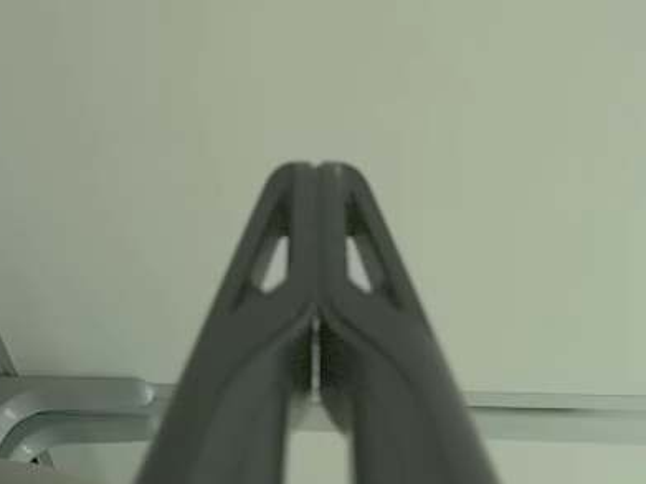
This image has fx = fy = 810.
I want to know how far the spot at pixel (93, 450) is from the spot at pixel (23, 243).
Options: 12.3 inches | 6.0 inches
12.3 inches
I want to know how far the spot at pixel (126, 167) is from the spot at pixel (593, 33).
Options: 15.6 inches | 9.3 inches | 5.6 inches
15.6 inches
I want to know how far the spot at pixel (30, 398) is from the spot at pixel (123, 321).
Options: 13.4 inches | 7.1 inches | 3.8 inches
7.1 inches
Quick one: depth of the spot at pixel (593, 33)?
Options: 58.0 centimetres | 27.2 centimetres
58.0 centimetres
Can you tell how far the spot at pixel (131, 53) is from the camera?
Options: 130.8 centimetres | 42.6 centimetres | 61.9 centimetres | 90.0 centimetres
61.9 centimetres
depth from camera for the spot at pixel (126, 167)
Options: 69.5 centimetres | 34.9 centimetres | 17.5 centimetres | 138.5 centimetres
69.5 centimetres
